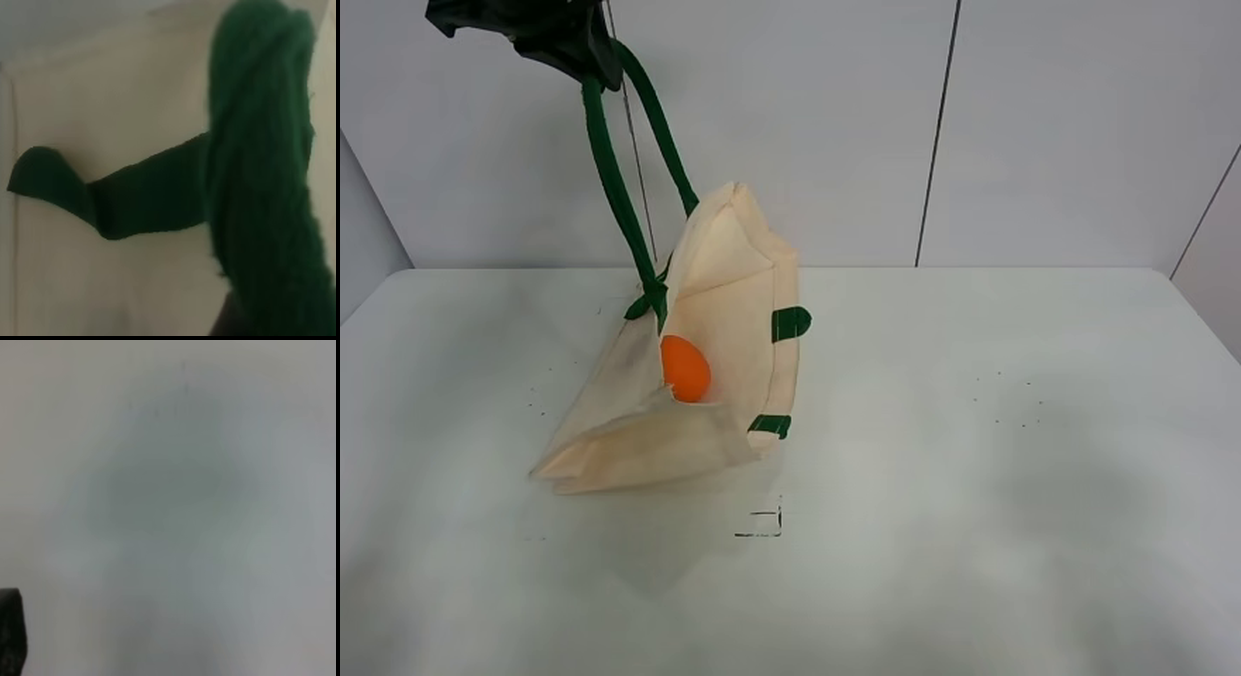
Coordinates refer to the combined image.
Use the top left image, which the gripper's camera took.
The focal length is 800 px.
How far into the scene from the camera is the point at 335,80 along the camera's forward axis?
47.5 centimetres

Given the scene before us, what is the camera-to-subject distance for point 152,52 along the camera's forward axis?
484mm

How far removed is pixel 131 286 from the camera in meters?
0.457

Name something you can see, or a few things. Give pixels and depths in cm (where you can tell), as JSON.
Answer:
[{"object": "handle", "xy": [262, 187]}, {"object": "bag", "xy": [107, 306], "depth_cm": 45.8}]

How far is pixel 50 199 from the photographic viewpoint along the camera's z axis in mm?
466

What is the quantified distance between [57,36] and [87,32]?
19 millimetres

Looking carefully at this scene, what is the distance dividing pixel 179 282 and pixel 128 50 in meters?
0.142

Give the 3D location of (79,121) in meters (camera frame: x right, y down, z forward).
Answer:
(-0.051, -0.027, 0.482)

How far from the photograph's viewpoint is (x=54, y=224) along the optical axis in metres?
0.471

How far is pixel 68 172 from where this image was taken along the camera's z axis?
1.528 ft

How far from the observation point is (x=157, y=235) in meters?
0.459

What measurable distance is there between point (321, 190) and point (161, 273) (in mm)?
104

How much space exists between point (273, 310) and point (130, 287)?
1.202 ft

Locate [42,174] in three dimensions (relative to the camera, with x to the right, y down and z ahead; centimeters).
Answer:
(-7.0, 0.4, 46.8)

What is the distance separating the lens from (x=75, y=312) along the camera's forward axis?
0.460 m
